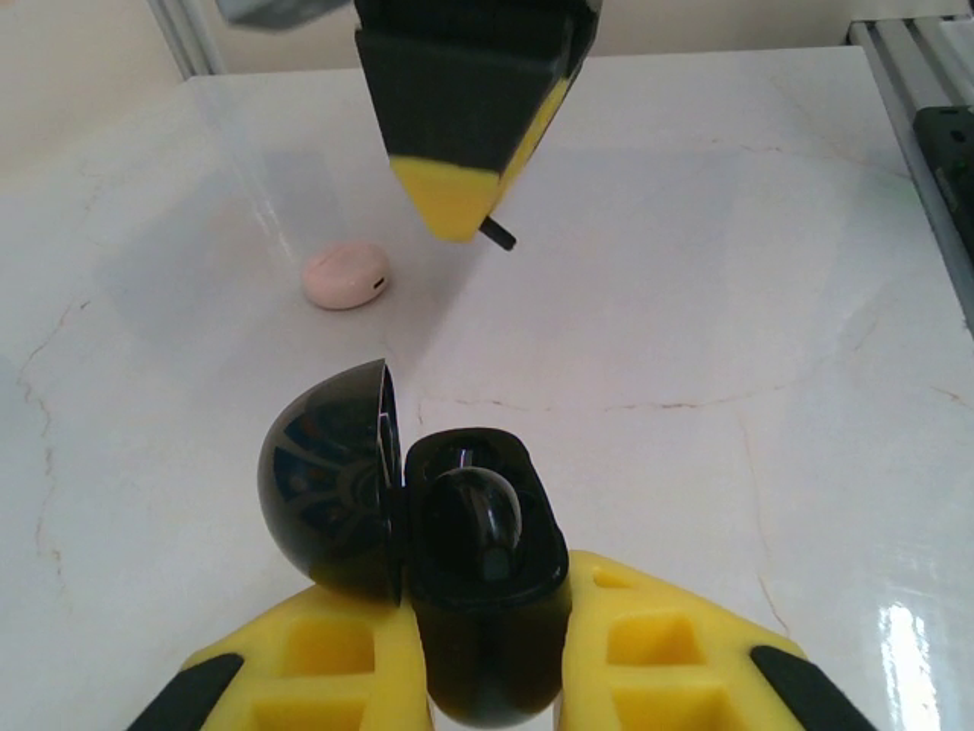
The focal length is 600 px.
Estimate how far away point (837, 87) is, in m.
0.447
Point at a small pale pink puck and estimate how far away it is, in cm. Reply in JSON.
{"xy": [346, 276], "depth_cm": 32.2}
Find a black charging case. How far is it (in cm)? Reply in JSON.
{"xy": [484, 587], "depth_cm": 6.9}
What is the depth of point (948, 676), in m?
0.168
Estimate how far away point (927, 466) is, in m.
0.215
